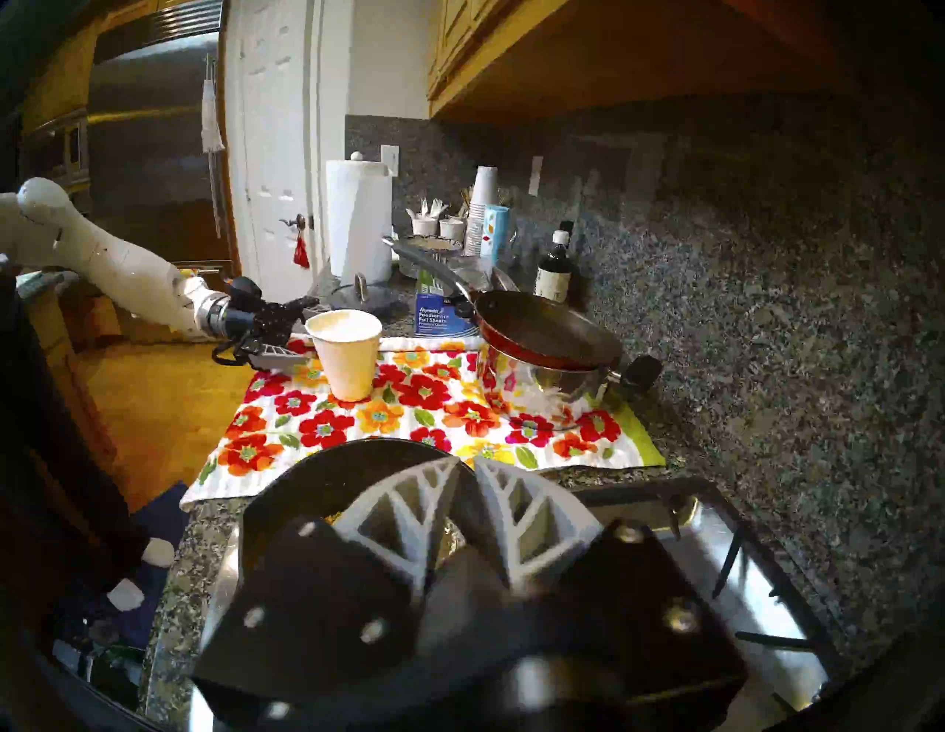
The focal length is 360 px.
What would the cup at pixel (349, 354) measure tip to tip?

Roughly 120 mm

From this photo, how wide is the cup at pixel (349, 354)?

Roughly 81 mm

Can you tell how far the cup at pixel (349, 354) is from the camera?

Roughly 438 mm

